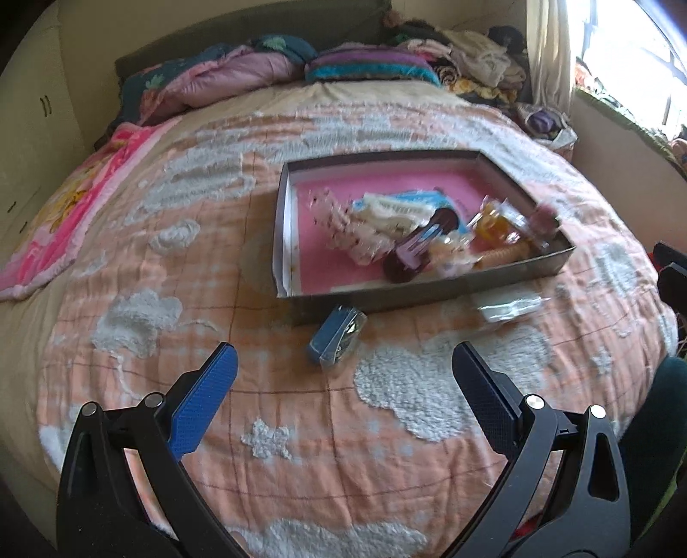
### Estimate, in the real 3D scene, the distance from the small blue packet at (337,339) to the dark purple hair clip at (412,253).
A) 410 millimetres B) 206 millimetres C) 104 millimetres
C)

### How much distance separates the camera from the small blue packet?
A) 641 millimetres B) 413 millimetres C) 172 millimetres D) 266 millimetres
C)

### how far away is the dark purple hair clip from the camera in this shot
A) 105 millimetres B) 49 millimetres C) 23 millimetres D) 226 millimetres
D)

### I'd like the distance from the camera to the shallow grey box.
A) 206 millimetres B) 72 millimetres C) 145 millimetres D) 102 millimetres
A)

### Which one is closer up, the pale spotted bow or the peach quilt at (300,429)?
A) the peach quilt B) the pale spotted bow
A)

### how wide would u say the small blue packet is
A) 49 millimetres B) 11 millimetres C) 23 millimetres D) 5 millimetres
C)

